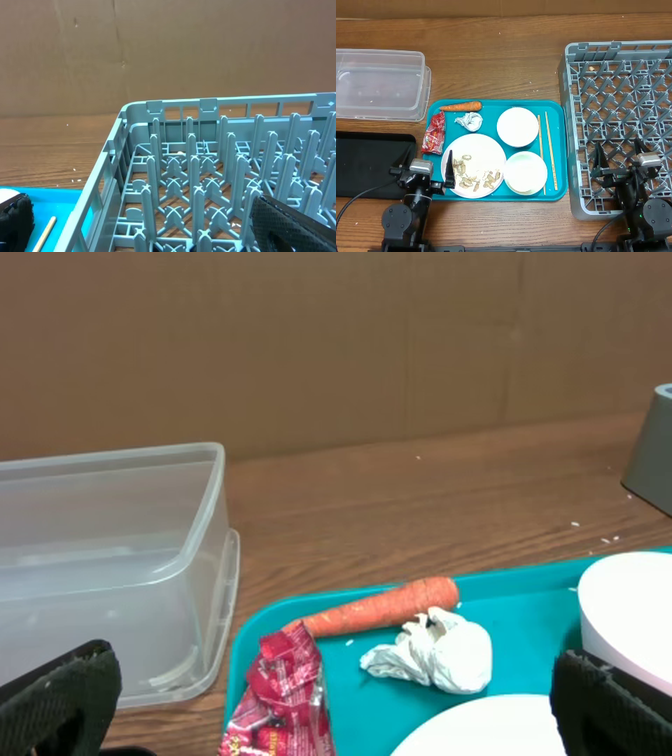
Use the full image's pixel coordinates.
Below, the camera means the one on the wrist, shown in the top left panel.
The dish rack located at (x=202, y=108) sits 337mm from the gripper's fingertips.
